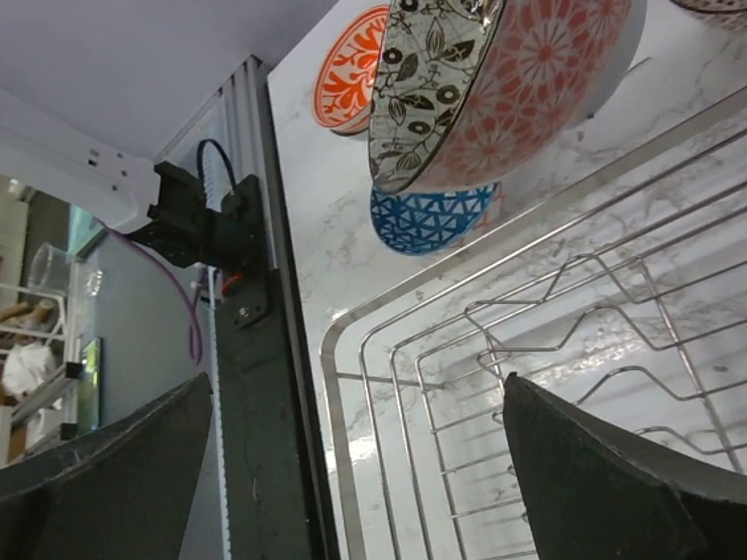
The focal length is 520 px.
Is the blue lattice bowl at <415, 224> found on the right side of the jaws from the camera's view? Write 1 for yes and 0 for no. 1
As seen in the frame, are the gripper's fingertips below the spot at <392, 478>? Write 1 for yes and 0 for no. 0.
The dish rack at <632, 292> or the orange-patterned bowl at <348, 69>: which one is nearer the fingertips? The dish rack.
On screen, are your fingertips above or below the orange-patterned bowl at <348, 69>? Below.
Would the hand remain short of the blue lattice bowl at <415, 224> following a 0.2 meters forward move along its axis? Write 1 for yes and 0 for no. 1
